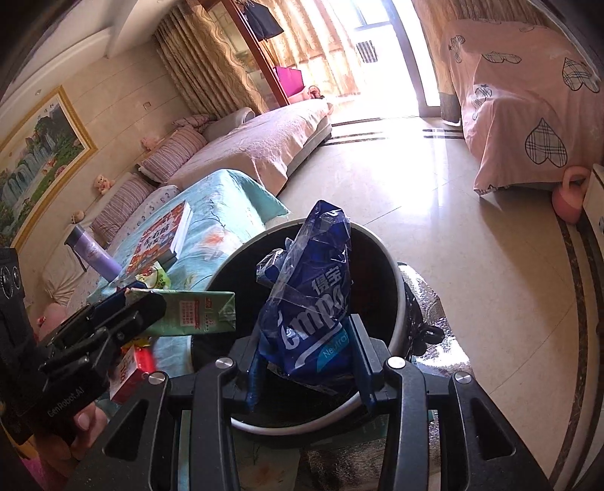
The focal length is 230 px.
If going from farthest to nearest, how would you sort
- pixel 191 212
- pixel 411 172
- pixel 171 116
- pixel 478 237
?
pixel 171 116 > pixel 411 172 > pixel 478 237 > pixel 191 212

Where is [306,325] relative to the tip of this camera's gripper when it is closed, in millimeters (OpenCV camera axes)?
(-1, -8, -31)

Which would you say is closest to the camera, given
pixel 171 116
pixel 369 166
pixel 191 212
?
pixel 191 212

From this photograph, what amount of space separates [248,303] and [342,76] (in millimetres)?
3518

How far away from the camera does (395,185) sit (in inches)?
42.34

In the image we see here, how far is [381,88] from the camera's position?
2.378 meters

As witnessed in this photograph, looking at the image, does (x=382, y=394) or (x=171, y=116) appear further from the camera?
(x=171, y=116)

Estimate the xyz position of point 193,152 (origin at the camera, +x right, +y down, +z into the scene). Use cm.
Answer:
(-114.1, -107.0, 197.1)

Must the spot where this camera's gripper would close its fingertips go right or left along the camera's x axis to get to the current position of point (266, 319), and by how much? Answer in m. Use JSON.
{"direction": "left", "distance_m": 0.018}

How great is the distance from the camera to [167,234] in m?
0.401

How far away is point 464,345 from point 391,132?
5.196 ft

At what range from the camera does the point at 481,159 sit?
0.682 metres

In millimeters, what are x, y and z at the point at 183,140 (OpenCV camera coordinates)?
(-1266, -1216, 1917)

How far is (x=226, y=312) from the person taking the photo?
0.549 ft

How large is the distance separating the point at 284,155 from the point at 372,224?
71.6cm

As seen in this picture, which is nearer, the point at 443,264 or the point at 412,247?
the point at 443,264

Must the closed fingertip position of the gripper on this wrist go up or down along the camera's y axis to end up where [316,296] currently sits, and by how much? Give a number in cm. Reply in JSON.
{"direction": "up", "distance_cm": 1.9}

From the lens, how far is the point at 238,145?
128.3cm

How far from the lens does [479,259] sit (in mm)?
628

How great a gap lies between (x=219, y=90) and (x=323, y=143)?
1385 mm

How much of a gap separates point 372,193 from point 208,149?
4.829 ft

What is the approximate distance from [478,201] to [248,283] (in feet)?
3.260

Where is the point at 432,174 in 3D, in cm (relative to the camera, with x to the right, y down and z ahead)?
(64.8, -43.4, 101.8)

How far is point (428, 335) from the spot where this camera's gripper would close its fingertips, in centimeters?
12.0

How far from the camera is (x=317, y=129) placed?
1.581m

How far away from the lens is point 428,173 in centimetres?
103.1

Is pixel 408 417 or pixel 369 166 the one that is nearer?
pixel 408 417
